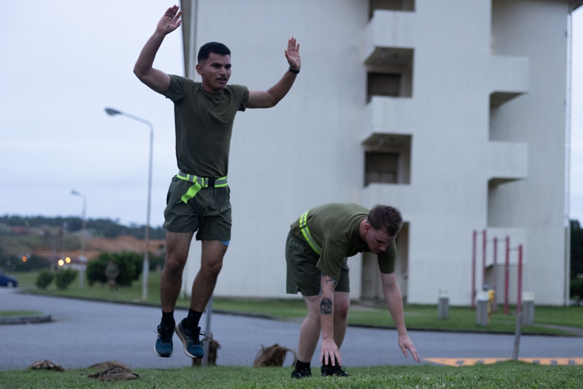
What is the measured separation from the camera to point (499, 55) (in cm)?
3198

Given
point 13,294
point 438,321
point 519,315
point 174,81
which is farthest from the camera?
point 13,294

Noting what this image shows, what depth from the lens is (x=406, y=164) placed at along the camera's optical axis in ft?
104

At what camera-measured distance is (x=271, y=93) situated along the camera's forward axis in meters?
6.56

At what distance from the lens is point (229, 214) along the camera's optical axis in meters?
6.38

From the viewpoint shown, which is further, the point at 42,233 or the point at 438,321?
the point at 42,233

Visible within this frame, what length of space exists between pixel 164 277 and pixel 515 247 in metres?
25.2

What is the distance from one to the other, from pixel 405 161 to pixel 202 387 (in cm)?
2750

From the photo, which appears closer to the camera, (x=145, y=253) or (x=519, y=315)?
(x=519, y=315)

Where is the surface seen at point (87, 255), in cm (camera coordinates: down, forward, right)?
(408, 4759, -1374)

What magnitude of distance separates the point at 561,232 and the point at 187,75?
1786cm

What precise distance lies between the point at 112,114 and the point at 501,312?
1716 cm

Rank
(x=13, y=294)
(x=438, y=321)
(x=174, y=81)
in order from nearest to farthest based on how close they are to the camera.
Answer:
(x=174, y=81)
(x=438, y=321)
(x=13, y=294)

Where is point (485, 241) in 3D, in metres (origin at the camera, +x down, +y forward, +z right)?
(1.85, 27.78, 7.63)

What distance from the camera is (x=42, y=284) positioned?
145ft

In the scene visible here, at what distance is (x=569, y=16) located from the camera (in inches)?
1314

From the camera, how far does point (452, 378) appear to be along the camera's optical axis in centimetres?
492

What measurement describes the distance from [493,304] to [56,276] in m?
26.3

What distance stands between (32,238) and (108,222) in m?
4.15

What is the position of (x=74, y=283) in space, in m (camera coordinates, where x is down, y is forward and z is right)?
(6.76, 54.00, -16.53)

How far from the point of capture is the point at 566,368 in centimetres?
584

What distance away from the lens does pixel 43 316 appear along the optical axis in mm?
17438
